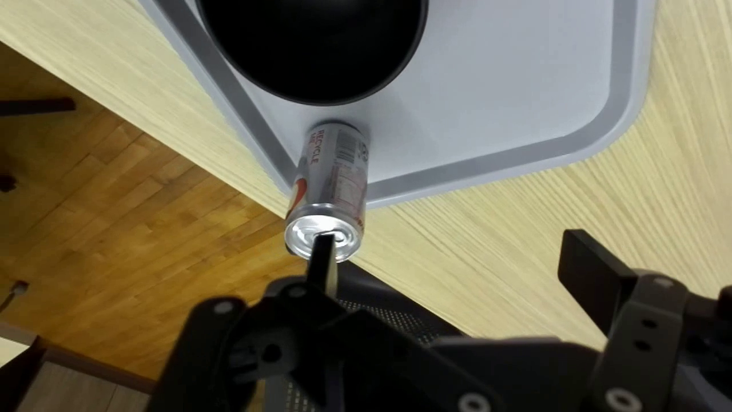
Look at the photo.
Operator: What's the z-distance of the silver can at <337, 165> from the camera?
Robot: 0.31 m
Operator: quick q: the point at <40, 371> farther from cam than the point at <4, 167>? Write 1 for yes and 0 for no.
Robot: 1
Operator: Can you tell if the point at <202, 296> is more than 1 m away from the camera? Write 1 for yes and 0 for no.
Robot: 1
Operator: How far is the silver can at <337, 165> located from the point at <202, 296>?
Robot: 1.91 m
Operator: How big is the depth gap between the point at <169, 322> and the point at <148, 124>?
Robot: 1.82 m
